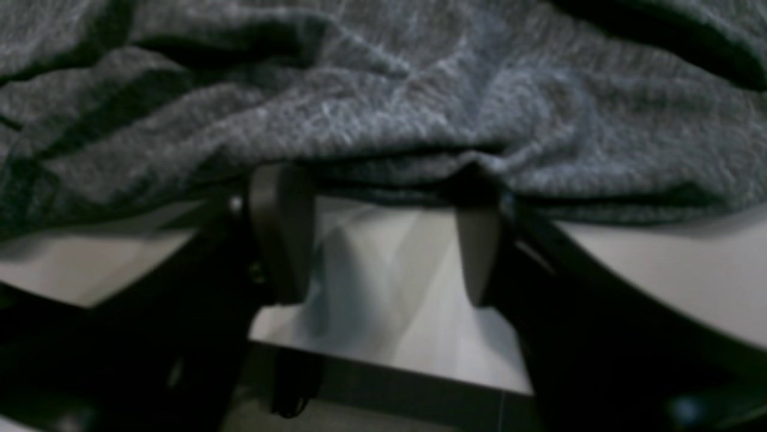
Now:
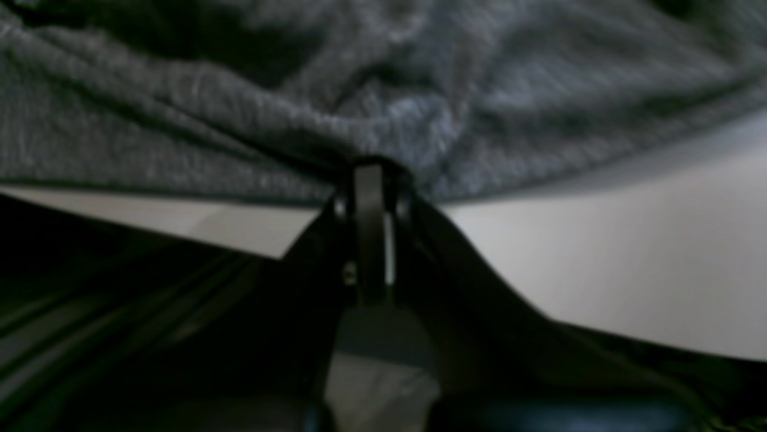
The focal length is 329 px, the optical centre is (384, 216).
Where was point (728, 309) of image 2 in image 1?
out of view
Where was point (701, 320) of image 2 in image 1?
out of view
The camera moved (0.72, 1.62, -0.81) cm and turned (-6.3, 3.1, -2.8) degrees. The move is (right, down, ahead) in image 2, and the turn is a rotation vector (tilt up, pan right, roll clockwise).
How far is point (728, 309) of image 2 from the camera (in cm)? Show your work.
Match in image 1: out of view, so can't triangulate
Estimated depth ~ 14.8 cm
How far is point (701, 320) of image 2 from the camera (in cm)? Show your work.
Match in image 1: out of view, so can't triangulate
Estimated depth ~ 14.7 cm
